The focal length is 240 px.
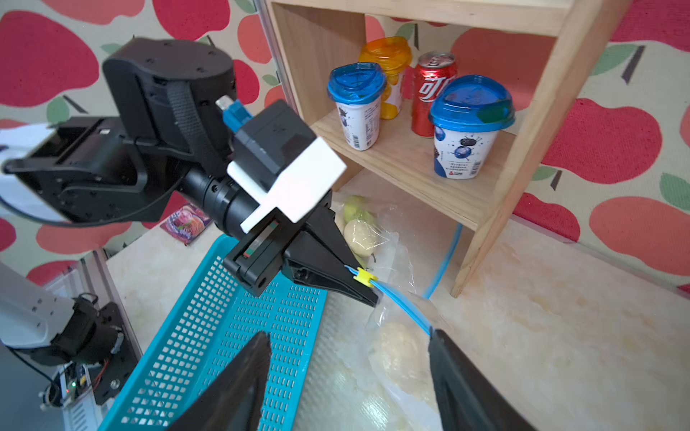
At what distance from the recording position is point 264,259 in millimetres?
159

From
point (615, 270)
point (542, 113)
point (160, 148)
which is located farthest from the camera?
point (615, 270)

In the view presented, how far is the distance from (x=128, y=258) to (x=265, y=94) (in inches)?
24.41

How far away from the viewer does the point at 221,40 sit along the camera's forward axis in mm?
686

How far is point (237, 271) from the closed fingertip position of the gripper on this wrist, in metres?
0.094

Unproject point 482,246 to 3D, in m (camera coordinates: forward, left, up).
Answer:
(0.323, -0.181, -0.047)

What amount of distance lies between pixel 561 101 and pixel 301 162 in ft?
0.789

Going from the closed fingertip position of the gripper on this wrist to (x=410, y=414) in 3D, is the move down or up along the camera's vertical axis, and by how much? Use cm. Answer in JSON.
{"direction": "down", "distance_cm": 24.8}

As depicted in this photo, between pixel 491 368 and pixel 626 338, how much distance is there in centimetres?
23.2

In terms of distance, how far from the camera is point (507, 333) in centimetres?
42.7

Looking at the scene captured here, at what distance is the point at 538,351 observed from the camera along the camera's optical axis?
406 mm

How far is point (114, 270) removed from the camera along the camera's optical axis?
0.620 metres

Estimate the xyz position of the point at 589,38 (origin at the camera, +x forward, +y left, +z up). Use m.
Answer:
(0.173, -0.175, 0.114)

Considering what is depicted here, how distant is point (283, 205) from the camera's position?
0.121 m

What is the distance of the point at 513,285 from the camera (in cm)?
47.5

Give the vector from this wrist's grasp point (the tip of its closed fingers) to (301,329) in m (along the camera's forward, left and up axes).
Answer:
(0.374, 0.088, -0.168)

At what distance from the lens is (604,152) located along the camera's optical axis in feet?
1.337

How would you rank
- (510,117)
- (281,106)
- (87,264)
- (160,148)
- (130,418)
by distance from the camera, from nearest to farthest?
(281,106) < (160,148) < (510,117) < (130,418) < (87,264)

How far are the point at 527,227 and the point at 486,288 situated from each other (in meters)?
0.184

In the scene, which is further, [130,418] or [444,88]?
[130,418]

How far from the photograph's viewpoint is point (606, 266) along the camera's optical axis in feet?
1.560

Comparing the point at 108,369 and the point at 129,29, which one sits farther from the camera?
the point at 129,29

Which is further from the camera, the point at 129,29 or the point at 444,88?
the point at 129,29

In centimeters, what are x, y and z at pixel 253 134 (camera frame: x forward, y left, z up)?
(11.9, 4.6, 3.4)

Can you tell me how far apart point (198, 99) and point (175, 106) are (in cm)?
1.3

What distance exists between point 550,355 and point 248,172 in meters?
0.536

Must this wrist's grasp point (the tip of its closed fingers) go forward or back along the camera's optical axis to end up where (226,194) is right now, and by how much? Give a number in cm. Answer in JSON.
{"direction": "forward", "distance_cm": 8.5}
